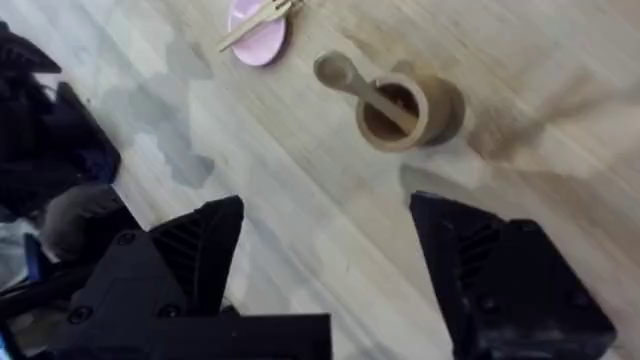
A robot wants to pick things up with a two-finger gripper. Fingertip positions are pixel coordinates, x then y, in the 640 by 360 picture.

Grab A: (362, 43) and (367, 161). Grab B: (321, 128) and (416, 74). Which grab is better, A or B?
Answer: A

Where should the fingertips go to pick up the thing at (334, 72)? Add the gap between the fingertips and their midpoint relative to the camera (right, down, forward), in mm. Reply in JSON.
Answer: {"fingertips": [[354, 129], [460, 108]], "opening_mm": 87, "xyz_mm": [61, -43, 286]}

